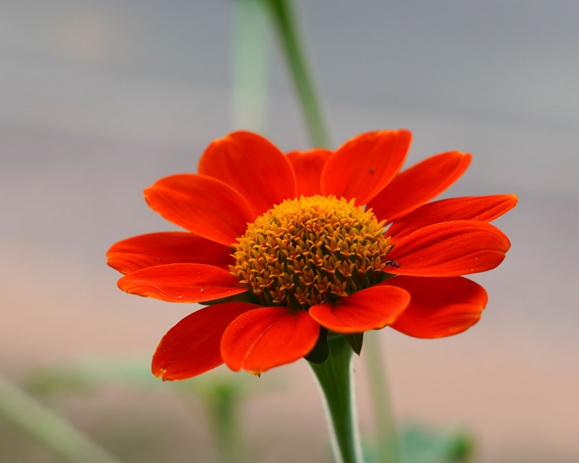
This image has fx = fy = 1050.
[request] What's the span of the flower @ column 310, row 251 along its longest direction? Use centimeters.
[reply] 6.8 cm
